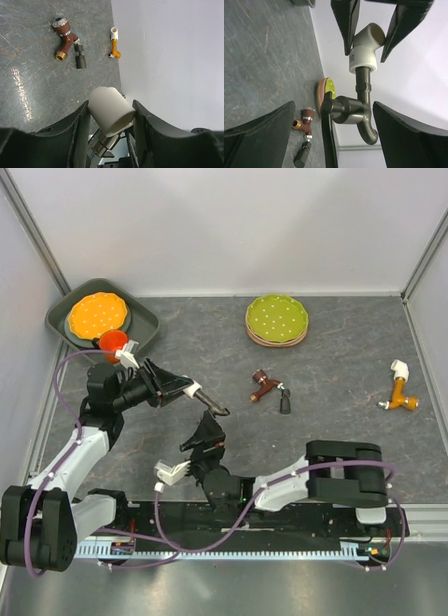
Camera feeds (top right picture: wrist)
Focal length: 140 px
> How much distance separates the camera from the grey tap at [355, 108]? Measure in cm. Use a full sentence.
Along the camera's viewing axis, the grey tap at [355, 108] is 14.3 cm out.
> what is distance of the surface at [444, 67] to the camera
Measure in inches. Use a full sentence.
The depth of the surface at [444, 67] is 26.4 in.
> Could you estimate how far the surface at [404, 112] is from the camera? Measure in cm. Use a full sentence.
The range from the camera to the surface at [404, 112] is 79.2 cm.
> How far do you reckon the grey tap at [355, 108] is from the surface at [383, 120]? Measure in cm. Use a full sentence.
Measured in 3D, the distance from the grey tap at [355, 108] to the surface at [383, 120] is 3.3 cm.
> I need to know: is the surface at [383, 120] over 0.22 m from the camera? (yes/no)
No.
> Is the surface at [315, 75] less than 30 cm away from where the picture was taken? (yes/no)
No.
